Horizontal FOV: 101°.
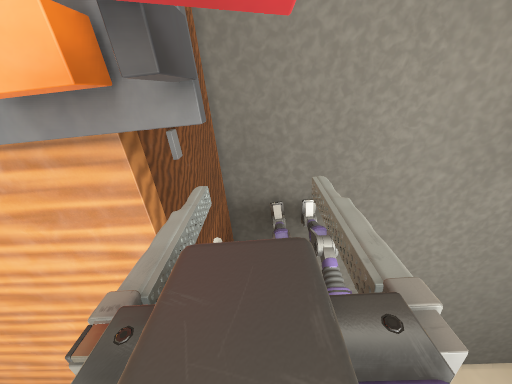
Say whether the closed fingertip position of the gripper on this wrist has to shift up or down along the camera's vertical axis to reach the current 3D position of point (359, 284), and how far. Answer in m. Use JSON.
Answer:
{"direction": "down", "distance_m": 0.039}

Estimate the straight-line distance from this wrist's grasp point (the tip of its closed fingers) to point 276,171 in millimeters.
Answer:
1099

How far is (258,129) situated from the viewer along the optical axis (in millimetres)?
1151

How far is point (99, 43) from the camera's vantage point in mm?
234

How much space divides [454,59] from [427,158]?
48.1 cm

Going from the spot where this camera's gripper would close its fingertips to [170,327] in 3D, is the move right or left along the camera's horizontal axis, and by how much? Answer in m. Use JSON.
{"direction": "left", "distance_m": 0.017}

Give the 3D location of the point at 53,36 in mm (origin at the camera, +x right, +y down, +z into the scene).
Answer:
(-169, -129, 177)

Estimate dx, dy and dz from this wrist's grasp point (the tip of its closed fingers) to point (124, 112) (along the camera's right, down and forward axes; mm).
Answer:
(-168, -98, 96)

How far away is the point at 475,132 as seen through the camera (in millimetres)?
1136

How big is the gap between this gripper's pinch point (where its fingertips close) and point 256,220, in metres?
1.253

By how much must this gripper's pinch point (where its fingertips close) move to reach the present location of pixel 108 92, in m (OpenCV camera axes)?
(-0.181, -0.119, 0.087)

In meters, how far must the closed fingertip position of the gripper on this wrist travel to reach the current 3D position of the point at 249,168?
1.090

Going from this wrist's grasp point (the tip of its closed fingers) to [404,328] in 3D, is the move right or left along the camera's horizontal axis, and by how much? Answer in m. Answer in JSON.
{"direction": "right", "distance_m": 0.032}

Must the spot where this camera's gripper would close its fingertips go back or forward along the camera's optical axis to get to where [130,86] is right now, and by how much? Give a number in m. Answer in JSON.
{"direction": "forward", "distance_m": 0.084}

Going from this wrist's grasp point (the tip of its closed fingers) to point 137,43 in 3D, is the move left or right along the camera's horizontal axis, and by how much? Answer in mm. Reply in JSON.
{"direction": "left", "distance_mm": 85}

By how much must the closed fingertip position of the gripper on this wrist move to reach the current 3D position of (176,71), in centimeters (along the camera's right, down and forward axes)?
(-7.3, -10.5, 1.7)

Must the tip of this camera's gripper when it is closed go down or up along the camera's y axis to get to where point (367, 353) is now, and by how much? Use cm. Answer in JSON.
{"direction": "down", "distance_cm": 3.6}

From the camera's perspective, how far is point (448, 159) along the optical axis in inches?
47.37

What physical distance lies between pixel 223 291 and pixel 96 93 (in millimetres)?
318

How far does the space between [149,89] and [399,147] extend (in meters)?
1.314
